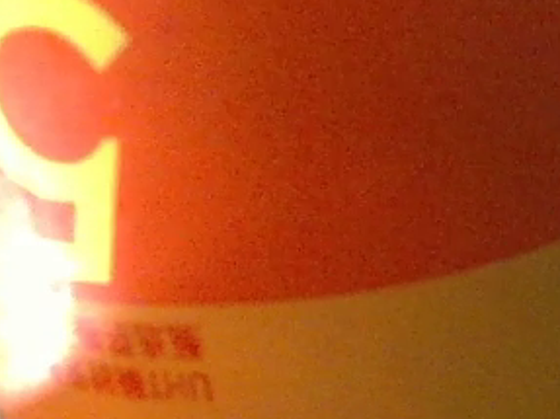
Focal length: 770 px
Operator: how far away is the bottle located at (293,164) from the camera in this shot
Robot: Roughly 4.3cm from the viewpoint.
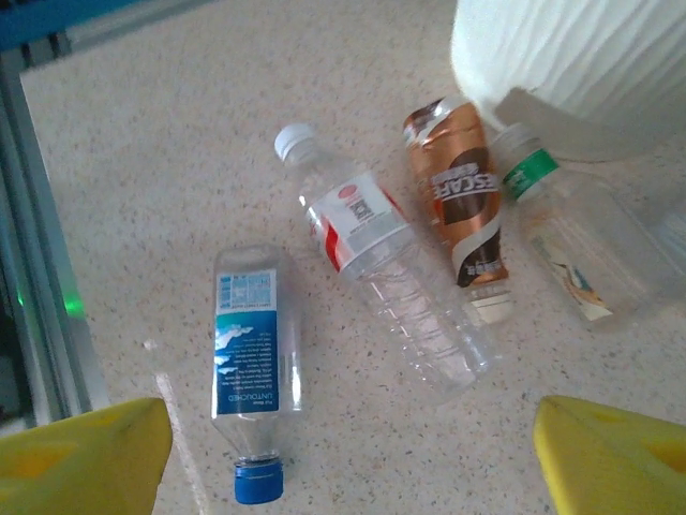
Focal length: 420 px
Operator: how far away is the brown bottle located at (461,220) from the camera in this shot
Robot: Roughly 29.0cm from the viewpoint.
